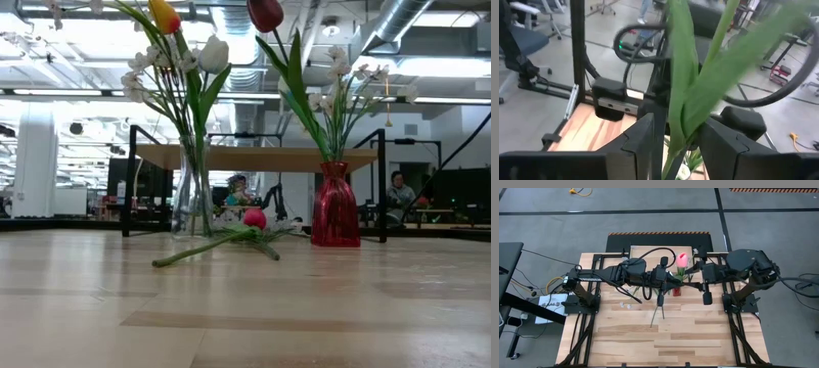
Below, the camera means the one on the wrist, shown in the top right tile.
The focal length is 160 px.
1. How far do I need to slide sideways to line up with the leaves at 699,95 (meters)? A rough figure will do.
Right 0.01m.
2. Give me the depth of the leaves at 699,95.
(1) 0.08m (2) 0.04m (3) 0.02m (4) 0.18m
(1) 0.08m
